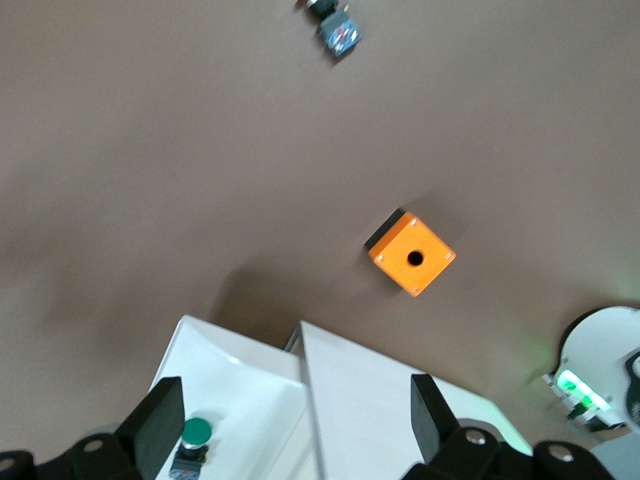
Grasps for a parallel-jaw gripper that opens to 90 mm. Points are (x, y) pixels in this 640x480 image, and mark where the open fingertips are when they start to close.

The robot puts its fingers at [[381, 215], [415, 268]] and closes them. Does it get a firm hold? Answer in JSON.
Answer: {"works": false, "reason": "finger_hits_object"}

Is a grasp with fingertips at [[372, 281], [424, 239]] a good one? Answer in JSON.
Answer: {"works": false, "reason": "finger_hits_object"}

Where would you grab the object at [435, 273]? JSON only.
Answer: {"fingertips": [[377, 268], [432, 227]]}

